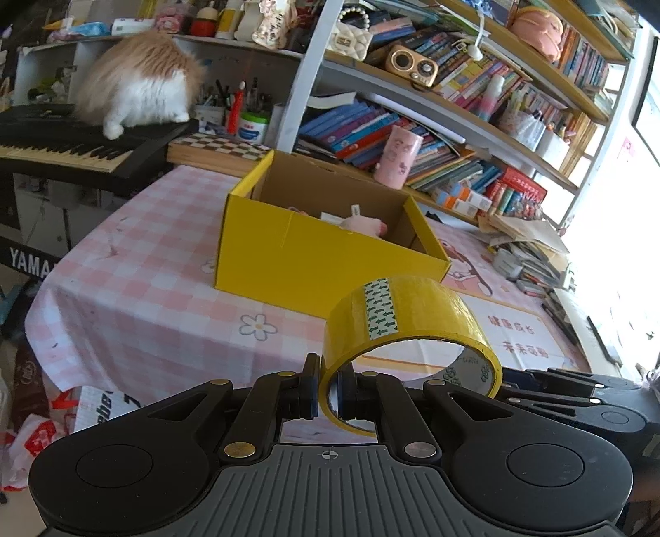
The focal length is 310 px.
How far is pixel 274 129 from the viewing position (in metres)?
0.759

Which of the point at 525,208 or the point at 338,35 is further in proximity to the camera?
the point at 525,208

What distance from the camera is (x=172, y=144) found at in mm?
560

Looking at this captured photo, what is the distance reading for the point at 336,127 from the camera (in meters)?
0.777

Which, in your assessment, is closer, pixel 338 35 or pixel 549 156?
pixel 338 35

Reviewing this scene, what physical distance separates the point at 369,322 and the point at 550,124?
0.971 m

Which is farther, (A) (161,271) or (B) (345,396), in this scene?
(A) (161,271)

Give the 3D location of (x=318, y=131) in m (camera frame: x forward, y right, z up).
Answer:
(0.783, -0.036, 0.425)

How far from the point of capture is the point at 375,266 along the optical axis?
31.2cm

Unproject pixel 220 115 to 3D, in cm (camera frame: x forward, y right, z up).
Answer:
(80.2, -34.1, 52.2)

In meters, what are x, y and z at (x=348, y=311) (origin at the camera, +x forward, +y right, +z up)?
(0.123, 0.007, -0.011)

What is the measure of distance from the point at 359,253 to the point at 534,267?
2.261 feet

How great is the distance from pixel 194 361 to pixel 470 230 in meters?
0.903

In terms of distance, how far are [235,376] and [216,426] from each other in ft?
0.830

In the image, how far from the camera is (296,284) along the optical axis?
1.075 ft

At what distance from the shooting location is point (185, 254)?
1.192 ft

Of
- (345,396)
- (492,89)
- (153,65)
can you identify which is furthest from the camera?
(492,89)

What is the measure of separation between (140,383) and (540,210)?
1197mm

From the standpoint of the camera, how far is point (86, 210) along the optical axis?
841 mm

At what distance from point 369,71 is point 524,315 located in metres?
0.679

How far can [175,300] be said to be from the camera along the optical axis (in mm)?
301

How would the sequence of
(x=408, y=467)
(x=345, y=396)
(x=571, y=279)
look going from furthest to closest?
(x=571, y=279) → (x=345, y=396) → (x=408, y=467)

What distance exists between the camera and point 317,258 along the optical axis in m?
0.308
